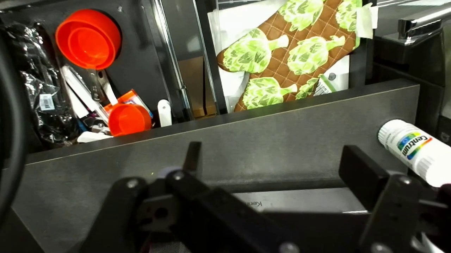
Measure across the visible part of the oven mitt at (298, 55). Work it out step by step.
Actual size ≈ 14.3 cm
Edge pixels: (269, 18), (317, 80)
Size in pixels = √((317 - 269)² + (80 - 18)²) = 78 px
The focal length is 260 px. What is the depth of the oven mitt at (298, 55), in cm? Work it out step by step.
Distance = focal length × actual size / size in pixels = 260 × 14.3 / 78 = 47.7 cm
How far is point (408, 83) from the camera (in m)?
0.415
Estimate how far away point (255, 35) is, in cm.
43.5
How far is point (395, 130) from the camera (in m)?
0.405
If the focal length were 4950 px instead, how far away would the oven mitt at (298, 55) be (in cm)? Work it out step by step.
Distance = focal length × actual size / size in pixels = 4950 × 14.3 / 78 = 907.5 cm
